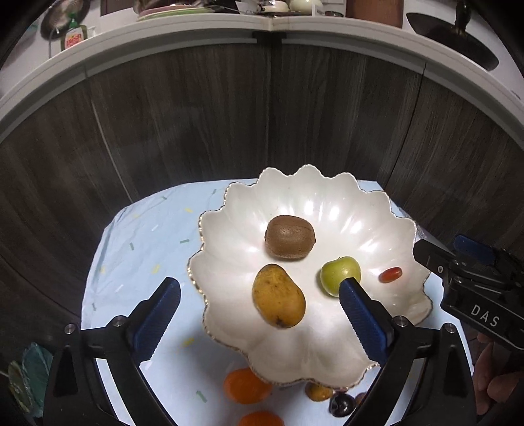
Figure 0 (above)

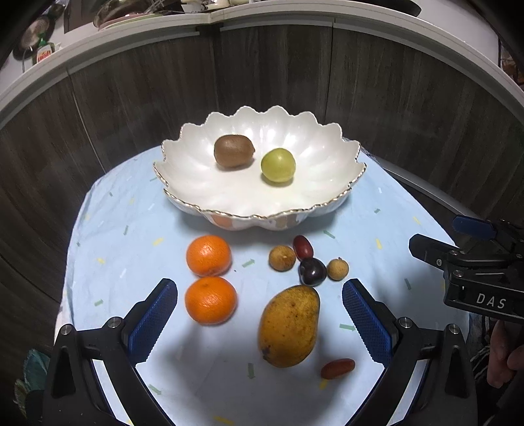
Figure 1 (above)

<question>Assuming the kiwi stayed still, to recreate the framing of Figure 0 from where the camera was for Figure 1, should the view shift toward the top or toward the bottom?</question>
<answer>toward the top</answer>
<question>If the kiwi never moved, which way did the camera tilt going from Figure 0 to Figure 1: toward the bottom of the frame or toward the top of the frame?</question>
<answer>toward the bottom of the frame</answer>
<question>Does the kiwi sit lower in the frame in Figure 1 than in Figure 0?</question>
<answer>no</answer>
